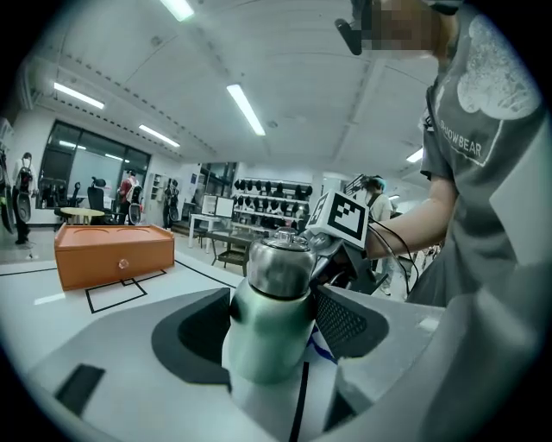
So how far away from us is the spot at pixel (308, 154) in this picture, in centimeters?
329.1
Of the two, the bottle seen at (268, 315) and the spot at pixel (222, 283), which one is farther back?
spot at pixel (222, 283)
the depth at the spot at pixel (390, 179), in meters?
3.208
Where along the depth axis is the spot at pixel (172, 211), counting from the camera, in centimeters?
375.3
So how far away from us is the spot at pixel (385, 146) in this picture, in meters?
2.122
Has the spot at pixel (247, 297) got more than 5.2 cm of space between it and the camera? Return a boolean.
True
